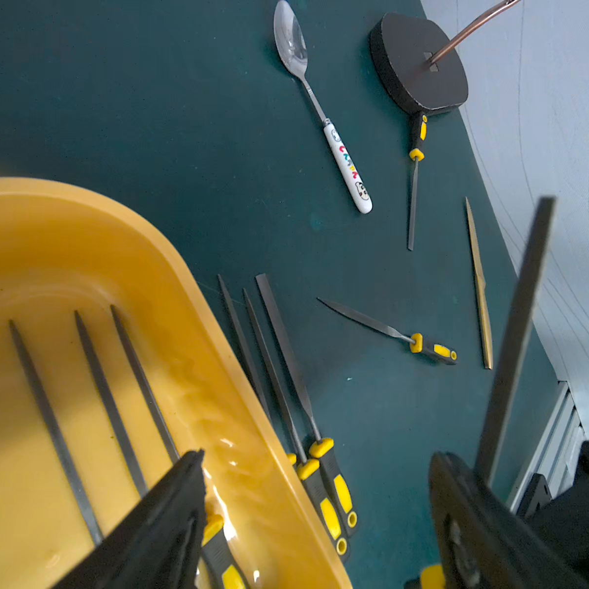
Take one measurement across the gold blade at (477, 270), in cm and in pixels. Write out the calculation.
Actual size ≈ 19.5 cm
Endpoints: (471, 212), (489, 369)
Apparent size = √((489 - 471)² + (369 - 212)²) = 158 px
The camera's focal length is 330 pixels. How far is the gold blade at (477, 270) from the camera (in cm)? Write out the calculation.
Distance = focal length · actual size / apparent size = 330 · 19.5 / 158 = 40.7 cm
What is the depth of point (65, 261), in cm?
15.0
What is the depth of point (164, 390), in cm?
17.2
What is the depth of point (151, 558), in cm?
6.7
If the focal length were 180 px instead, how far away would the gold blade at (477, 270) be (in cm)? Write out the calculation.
Distance = focal length · actual size / apparent size = 180 · 19.5 / 158 = 22.2 cm
